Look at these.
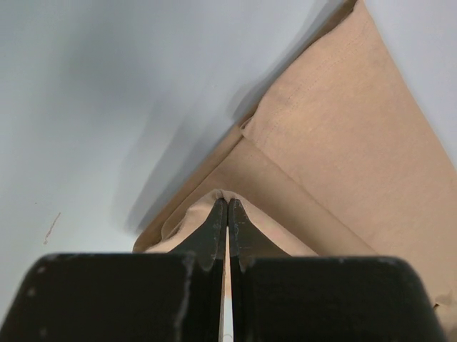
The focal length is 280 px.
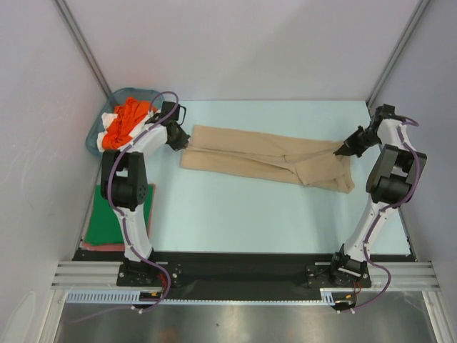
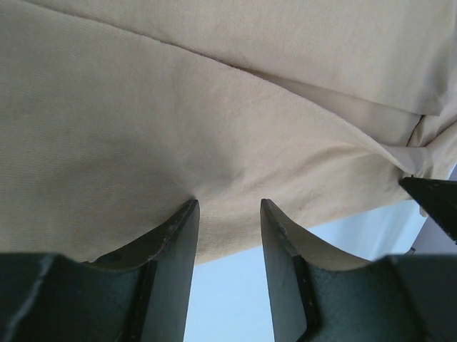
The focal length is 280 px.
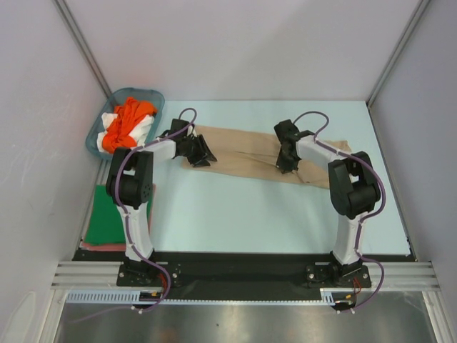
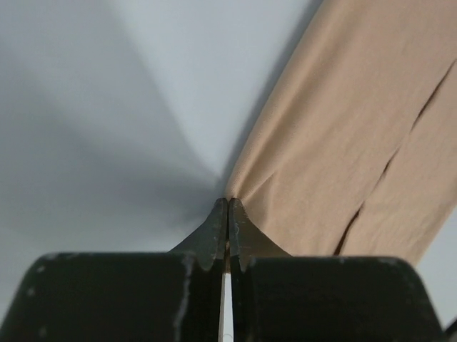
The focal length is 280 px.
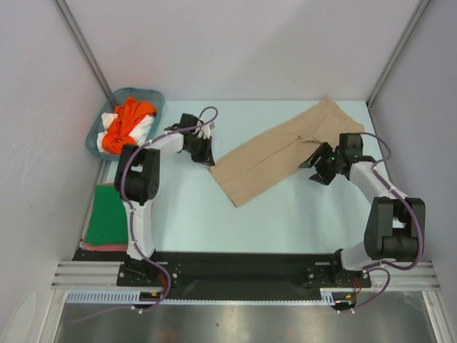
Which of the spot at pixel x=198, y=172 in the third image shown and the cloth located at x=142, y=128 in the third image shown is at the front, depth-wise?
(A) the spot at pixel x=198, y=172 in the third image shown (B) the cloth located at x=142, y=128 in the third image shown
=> (B)
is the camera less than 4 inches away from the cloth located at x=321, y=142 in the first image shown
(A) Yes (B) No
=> (B)
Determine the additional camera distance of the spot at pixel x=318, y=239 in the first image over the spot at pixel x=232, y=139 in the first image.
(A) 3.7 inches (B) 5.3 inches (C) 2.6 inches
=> (C)
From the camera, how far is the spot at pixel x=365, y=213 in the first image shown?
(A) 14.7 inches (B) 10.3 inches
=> (B)
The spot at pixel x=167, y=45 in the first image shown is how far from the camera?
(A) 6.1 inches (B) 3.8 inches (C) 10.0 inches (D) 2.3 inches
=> (A)
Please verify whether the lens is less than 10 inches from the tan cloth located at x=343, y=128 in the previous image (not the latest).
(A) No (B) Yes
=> (B)
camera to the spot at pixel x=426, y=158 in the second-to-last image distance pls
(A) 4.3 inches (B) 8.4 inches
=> (B)
